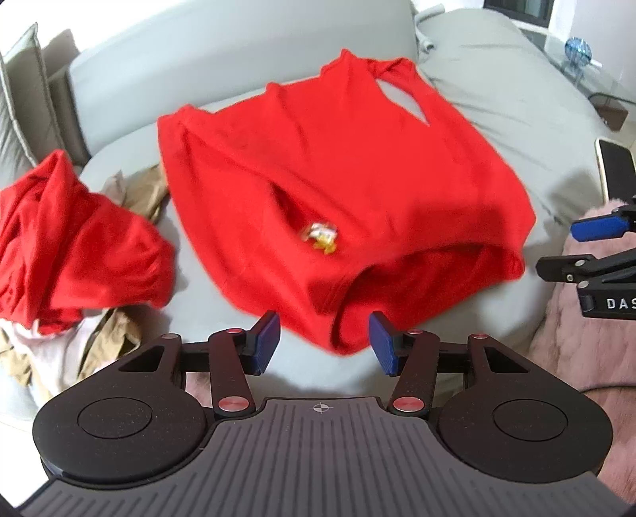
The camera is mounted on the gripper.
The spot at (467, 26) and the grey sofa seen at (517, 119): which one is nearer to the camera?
The grey sofa seen at (517, 119) is closer.
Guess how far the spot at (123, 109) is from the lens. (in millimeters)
Close to 522 millimeters.
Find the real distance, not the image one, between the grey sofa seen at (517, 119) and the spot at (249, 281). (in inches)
17.3 inches or so.
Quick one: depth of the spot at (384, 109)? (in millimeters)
I'd estimate 405 millimeters.
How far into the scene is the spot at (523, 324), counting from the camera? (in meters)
It's about 0.219 meters away.
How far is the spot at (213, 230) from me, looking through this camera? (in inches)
I'd say 10.9 inches.
